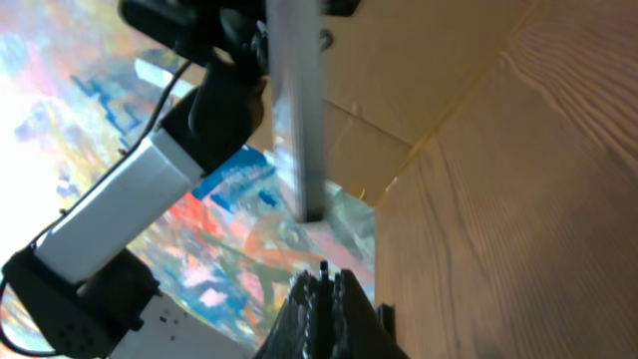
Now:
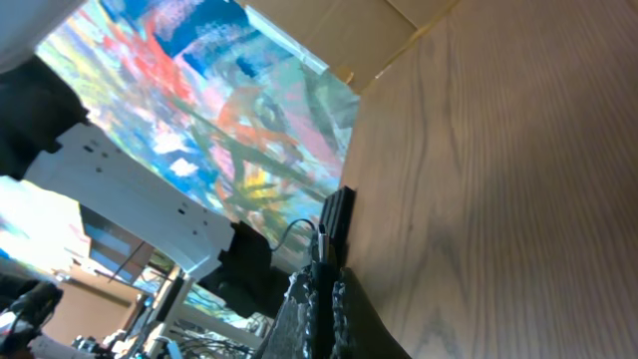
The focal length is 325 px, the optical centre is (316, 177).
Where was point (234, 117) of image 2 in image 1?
[260, 242]
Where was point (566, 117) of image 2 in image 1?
[566, 227]
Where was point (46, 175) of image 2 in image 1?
[130, 352]
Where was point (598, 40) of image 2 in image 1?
[568, 160]
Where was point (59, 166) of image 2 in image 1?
[141, 341]
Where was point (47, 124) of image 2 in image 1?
[131, 303]
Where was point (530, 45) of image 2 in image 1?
[515, 162]
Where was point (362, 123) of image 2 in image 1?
[383, 234]
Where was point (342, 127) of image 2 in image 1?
[363, 237]
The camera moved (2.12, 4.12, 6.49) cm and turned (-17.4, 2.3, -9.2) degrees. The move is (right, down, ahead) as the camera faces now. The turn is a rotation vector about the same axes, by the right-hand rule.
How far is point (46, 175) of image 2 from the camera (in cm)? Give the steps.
Same point in image 1: (130, 352)
Lens distortion: small
Corrected for the turn = (130, 352) rotated by (17.4, -2.3, 9.2) degrees = (114, 213)
Parallax in x = 114 - 46 = 68 px
Pixels from centre = 114 - 316 = -202 px
Depth = (focal length * move right - pixels from centre * move ahead) / parallax = (325 * 2.12 - (-202) * 6.49) / 68 = (689 - (-1310.98)) / 68 = 1999.98 / 68 = 29.4 cm
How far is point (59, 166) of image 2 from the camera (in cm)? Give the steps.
Same point in image 1: (141, 341)
Lens distortion: small
Corrected for the turn = (141, 341) rotated by (17.4, -2.3, 9.2) degrees = (125, 205)
Parallax in x = 125 - 59 = 66 px
Pixels from centre = 125 - 316 = -191 px
Depth = (focal length * move right - pixels from centre * move ahead) / parallax = (325 * 2.12 - (-191) * 6.49) / 66 = (689 - (-1239.59)) / 66 = 1928.59 / 66 = 29.2 cm
